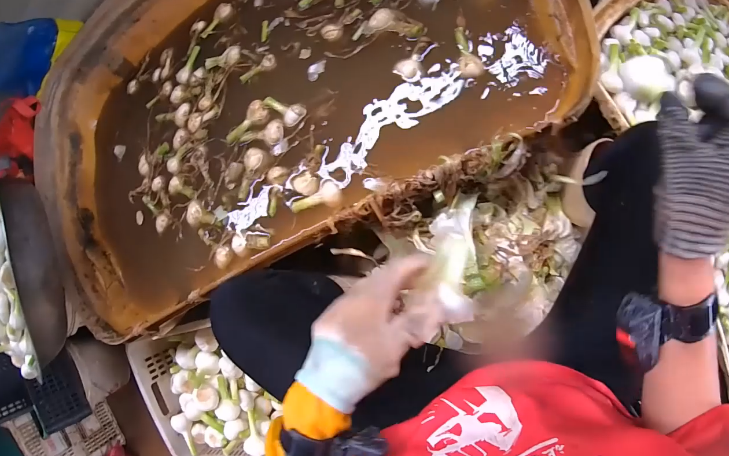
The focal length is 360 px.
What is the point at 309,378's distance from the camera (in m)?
0.275

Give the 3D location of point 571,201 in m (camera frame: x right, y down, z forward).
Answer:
(0.373, -0.053, 0.572)

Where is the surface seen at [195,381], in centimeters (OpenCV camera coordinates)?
(-38.3, 32.3, 66.8)

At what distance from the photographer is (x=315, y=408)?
10.20 inches

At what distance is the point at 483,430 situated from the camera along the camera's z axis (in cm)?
25.6

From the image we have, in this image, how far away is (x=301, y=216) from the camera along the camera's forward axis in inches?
24.87

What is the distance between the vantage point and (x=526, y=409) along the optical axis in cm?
25.4

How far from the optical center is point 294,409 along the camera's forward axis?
0.267 meters

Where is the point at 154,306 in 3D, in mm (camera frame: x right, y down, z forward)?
(-503, 173, 722)

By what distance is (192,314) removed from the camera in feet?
2.103

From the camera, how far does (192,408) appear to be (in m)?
0.664

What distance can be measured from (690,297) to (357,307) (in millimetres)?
265

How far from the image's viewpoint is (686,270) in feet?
0.553

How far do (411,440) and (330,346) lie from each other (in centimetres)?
11.4
